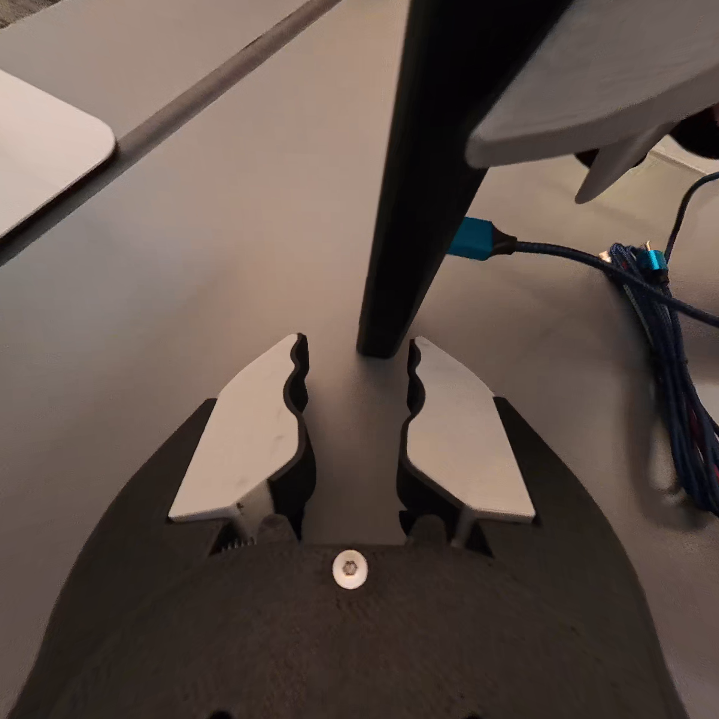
Which is nearest the camera out of the spot at column 630, row 267 and the spot at column 356, row 99?
spot at column 630, row 267
Which is nearer to us in this shot, the spot at column 184, row 282 or the spot at column 352, row 15?
spot at column 184, row 282
Is the spot at column 673, row 424 at a shallower depth than the spot at column 389, row 55? True or false?
true
Let me know the depth of the spot at column 167, row 2. I need it in inches. Leave out the unit.
10.9
Quick check: how far is the spot at column 184, row 282 from the spot at column 356, row 99? I need it in inches. Leave out the unit.
8.5
